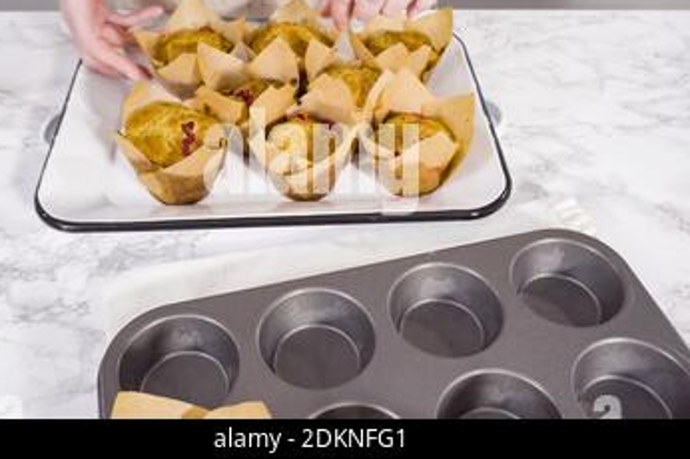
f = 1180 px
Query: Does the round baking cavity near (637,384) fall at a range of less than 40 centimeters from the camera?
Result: No.
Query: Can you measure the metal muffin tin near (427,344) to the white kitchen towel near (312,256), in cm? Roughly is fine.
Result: 10 centimeters.
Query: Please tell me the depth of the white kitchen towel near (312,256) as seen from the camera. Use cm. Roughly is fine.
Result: 80 centimeters.
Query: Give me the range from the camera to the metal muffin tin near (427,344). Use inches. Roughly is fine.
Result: 30 inches.
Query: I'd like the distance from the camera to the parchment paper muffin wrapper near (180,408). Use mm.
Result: 677 millimeters.
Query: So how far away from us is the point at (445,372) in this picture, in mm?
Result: 711 millimeters.
